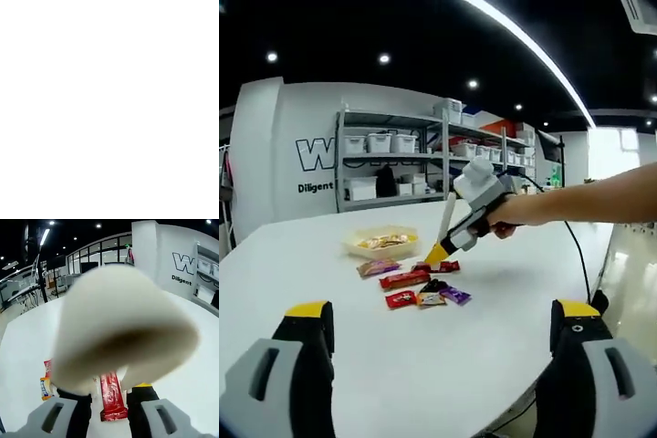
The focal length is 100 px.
Query: Is the red snack bar located at 112,397 farther from the camera than pixel 162,282? (yes/no)
Result: No
Query: Is the white tabletop located at 25,351 farther from the camera than pixel 72,262? (yes/no)
Result: No
Query: Is pixel 167,271 farther from the camera than pixel 76,260? (yes/no)
Result: No
Query: Is pixel 55,333 farther from the camera than pixel 51,321? (yes/no)
Result: No
Query: Is pixel 56,318 at less than 20 cm from the camera? (yes/no)
Result: No
Query: What's the 3D distance the red snack bar located at 112,397 to the white tabletop located at 25,351 (cm)? Roughly is fine. Use a full sentence.
Result: The real-world distance between the red snack bar located at 112,397 and the white tabletop located at 25,351 is approximately 24 cm.
